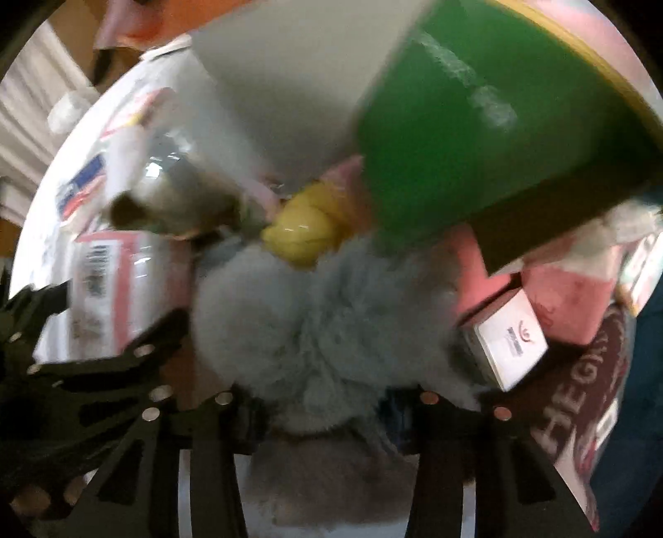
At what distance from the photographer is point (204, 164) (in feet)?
0.37

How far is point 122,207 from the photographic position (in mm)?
118

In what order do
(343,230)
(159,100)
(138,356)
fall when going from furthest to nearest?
1. (159,100)
2. (343,230)
3. (138,356)

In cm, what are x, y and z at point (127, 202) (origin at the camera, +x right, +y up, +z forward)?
(-12.7, 4.8, 11.8)

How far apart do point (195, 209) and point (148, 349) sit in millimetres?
78

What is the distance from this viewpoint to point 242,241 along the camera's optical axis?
0.16m

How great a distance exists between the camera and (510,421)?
58 millimetres

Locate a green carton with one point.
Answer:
(497,123)

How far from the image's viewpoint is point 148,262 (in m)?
0.12

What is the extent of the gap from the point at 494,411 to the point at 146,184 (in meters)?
0.19

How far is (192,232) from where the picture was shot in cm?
13.3

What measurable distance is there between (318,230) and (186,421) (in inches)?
4.02

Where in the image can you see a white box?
[509,343]

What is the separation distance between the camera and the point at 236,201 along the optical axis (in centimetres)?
13.6

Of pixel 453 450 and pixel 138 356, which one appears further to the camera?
pixel 138 356

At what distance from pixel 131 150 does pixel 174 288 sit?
0.13 metres

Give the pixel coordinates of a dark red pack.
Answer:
(588, 380)

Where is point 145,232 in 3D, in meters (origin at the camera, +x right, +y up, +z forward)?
(-0.111, 0.028, 0.124)

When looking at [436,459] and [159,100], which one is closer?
[436,459]

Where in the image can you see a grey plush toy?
(323, 326)

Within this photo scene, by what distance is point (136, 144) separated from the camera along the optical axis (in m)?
0.15
